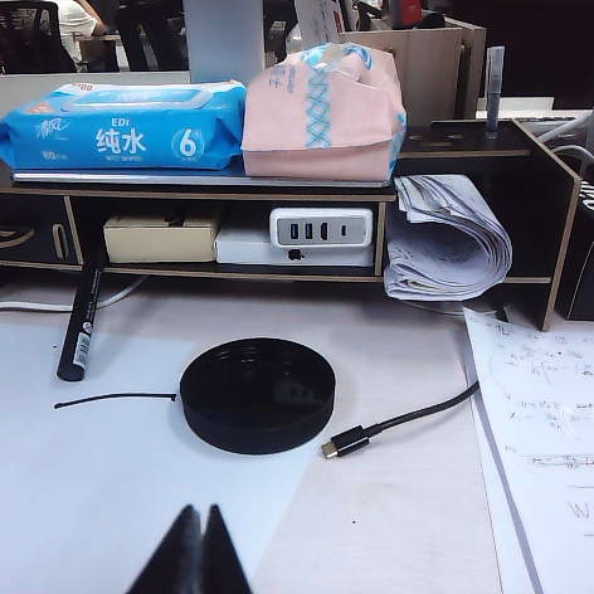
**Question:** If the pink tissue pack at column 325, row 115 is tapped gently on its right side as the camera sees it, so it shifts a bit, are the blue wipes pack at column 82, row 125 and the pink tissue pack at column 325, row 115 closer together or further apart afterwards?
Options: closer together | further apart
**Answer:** closer together

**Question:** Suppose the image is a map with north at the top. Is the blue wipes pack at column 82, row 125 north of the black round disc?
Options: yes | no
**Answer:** yes

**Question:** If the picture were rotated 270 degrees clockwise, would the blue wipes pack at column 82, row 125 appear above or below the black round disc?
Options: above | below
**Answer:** below

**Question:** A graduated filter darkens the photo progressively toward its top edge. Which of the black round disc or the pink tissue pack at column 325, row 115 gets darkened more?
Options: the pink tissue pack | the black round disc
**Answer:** the pink tissue pack

